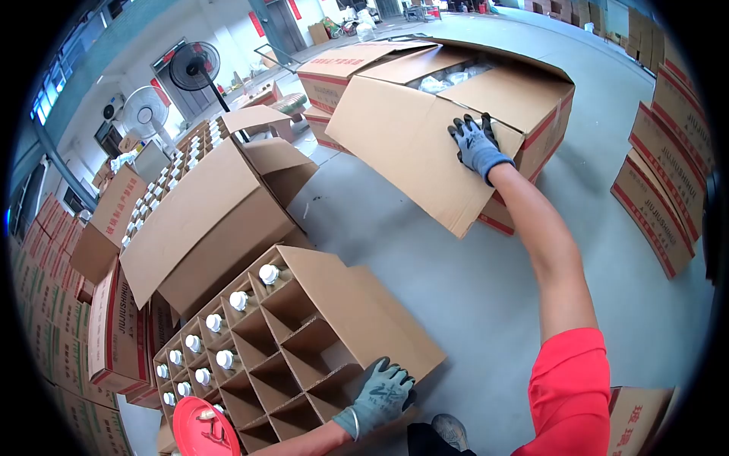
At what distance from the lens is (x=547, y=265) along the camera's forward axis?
196 millimetres

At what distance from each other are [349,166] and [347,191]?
0.635 ft

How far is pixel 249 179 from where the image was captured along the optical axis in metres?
0.59

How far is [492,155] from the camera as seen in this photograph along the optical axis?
1.176 feet

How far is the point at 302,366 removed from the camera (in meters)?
0.42

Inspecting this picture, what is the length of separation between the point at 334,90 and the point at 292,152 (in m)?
0.36

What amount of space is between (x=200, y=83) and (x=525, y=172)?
2169 mm

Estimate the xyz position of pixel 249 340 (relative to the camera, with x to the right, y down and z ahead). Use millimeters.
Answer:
(-292, 285, 483)

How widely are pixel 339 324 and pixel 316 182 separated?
1.08m

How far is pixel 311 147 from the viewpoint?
160.5 cm

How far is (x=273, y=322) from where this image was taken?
46.6 centimetres

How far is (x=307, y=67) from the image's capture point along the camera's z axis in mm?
1075

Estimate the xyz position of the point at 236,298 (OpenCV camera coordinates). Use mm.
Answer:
(-324, 179, 502)

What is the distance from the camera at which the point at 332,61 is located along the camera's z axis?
0.97 m

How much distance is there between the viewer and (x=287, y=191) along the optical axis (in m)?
0.93

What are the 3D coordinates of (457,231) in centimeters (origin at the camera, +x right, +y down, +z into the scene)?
(20.7, 0.9, 49.6)
